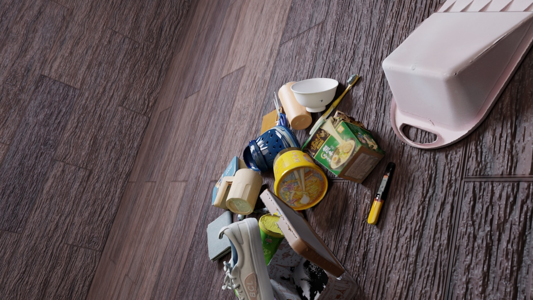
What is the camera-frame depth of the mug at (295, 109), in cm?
103.2
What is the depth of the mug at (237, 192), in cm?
107.7
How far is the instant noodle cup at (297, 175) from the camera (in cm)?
88.4
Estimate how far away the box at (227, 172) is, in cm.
120.0
